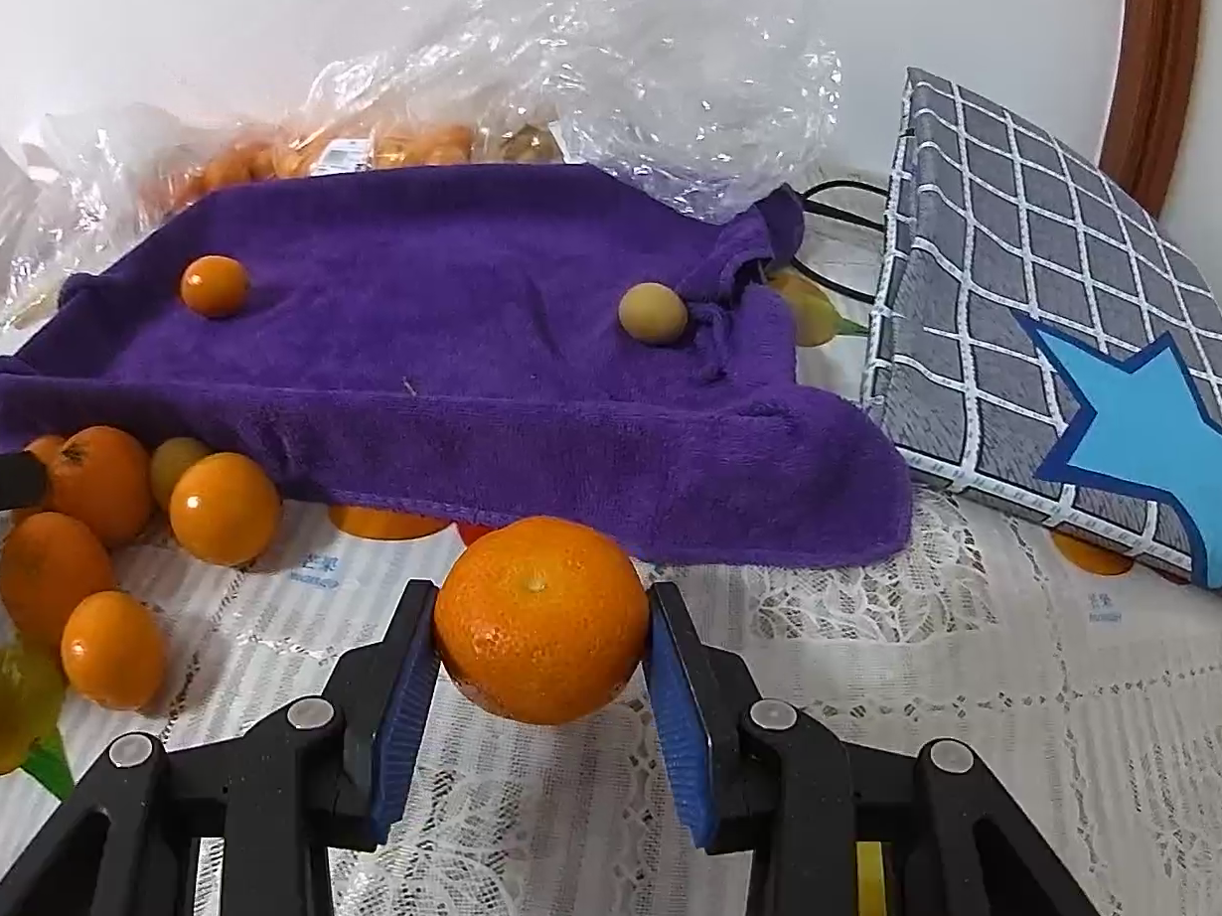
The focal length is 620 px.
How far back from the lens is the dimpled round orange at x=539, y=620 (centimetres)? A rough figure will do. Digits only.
10

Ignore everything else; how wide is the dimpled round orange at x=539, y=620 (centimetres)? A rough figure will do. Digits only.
4

